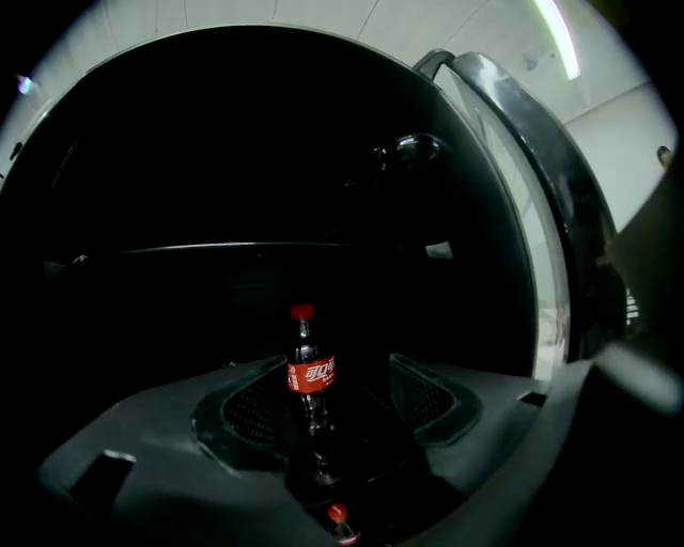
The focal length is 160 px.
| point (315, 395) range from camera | 6.7 inches |
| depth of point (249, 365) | 2.8 inches |
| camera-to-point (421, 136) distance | 4.1 inches |
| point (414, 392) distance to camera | 2.5 inches |
